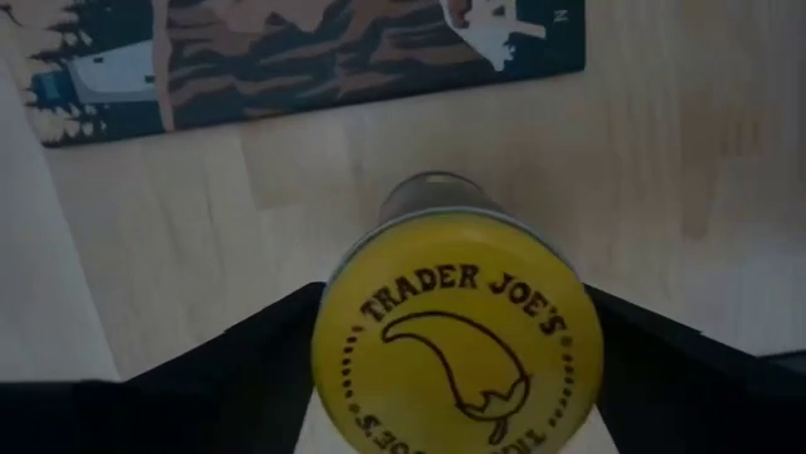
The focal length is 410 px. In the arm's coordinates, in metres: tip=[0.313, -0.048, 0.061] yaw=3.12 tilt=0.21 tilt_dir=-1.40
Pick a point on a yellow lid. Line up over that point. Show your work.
Yellow lid: pixel (457, 334)
Spot straight below the gripper: (445, 298)
Error right in the image ≈ 0.000 m
Error up in the image ≈ 0.008 m (as if seen from straight overhead; perspective puts the point's pixel below the landing spot)
Image right, in the arm's axes = (cos(yaw), sin(yaw)) = (cos(3.12), sin(3.12)) = (-1.000, 0.022)
Image up, in the arm's axes = (-sin(yaw), cos(yaw)) = (-0.022, -1.000)
Move = error right · image right + error up · image up = 0.000 · (-1.000, 0.022) + 0.008 · (-0.022, -1.000) = (0.000, -0.008) m
New position = tip + move = (0.313, -0.048) + (0.000, -0.008) = (0.313, -0.056) m
Distance to move = √(0.000² + (-0.008)²) = 0.008 m
Already lined up (within 0.02 m)? 0.008 < 0.02, so yes
